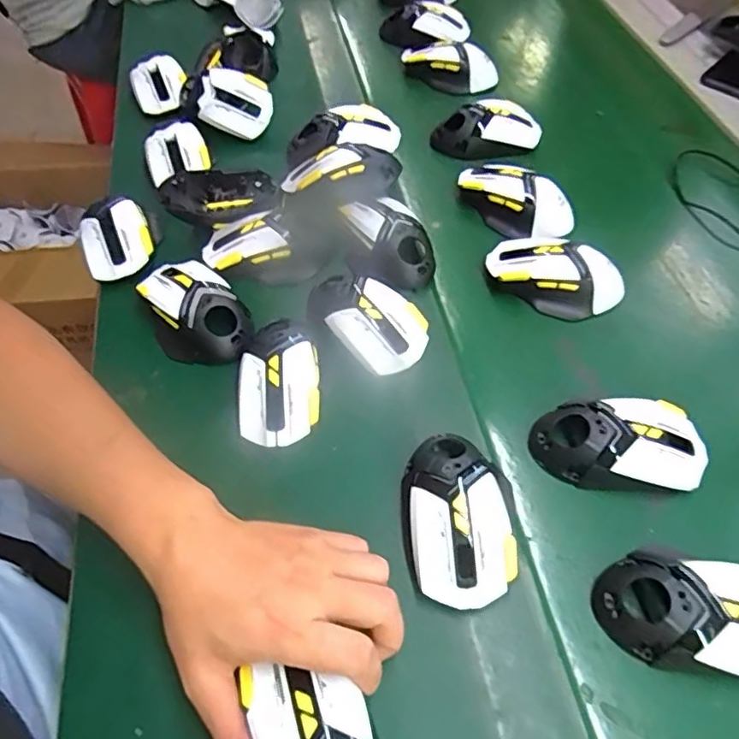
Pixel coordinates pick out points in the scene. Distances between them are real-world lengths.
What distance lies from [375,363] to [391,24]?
576mm

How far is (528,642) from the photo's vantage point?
345 mm

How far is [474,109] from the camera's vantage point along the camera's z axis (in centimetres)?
63.6

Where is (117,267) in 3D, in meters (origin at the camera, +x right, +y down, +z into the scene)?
(-0.229, -0.093, 0.518)

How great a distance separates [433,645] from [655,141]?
23.99 inches

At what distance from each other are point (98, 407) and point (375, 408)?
0.681 ft

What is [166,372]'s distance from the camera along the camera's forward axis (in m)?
0.48

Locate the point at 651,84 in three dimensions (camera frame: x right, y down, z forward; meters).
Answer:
(0.368, -0.373, 0.747)

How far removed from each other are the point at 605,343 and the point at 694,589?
0.21m

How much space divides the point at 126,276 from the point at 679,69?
73.5cm

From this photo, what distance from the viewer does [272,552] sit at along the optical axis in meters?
0.33

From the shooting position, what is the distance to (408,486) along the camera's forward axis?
15.25 inches

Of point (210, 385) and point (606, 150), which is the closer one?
point (210, 385)

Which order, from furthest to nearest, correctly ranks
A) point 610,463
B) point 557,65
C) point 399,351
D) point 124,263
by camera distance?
point 557,65 → point 124,263 → point 399,351 → point 610,463

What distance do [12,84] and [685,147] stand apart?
240.1 centimetres

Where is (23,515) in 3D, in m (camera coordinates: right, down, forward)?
(-0.267, 0.113, 0.441)

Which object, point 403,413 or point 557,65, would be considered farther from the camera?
point 557,65

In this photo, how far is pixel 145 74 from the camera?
0.68 meters

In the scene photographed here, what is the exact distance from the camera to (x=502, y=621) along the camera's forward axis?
35.3 cm

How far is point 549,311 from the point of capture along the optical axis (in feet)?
1.67

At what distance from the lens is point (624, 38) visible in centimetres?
81.4

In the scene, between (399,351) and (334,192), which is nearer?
(399,351)

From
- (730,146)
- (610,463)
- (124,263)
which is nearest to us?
(610,463)
